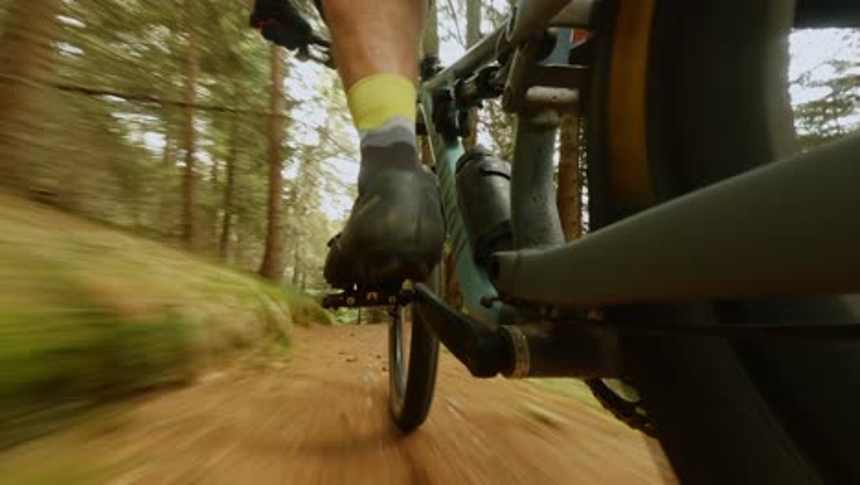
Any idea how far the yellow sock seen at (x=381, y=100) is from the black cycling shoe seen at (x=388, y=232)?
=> I get 19.4 centimeters.
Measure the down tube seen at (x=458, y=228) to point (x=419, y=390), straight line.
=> Best guess: 36.7 centimeters.
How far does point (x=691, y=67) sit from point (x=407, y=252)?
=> Approximately 35.9 centimeters.
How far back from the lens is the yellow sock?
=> Around 86.7 centimeters.
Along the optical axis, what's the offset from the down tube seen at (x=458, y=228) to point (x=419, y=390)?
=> It's 22.1 centimeters farther away.
